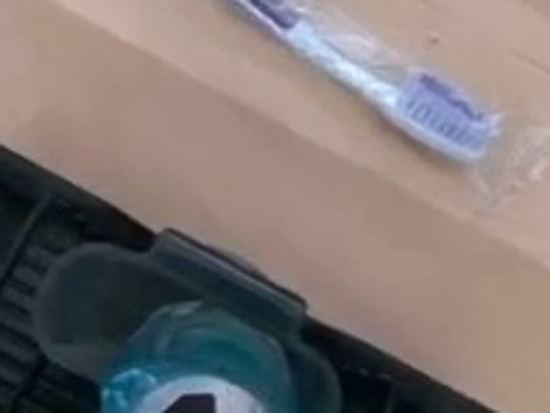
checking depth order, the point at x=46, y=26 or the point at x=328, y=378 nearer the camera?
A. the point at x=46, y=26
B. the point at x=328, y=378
B
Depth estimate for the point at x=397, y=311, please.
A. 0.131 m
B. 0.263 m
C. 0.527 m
B
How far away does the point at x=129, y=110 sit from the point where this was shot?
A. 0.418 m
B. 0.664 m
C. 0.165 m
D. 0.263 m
D
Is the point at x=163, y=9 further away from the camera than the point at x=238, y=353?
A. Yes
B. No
A
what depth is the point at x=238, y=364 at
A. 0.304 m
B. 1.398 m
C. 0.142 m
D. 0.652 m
C
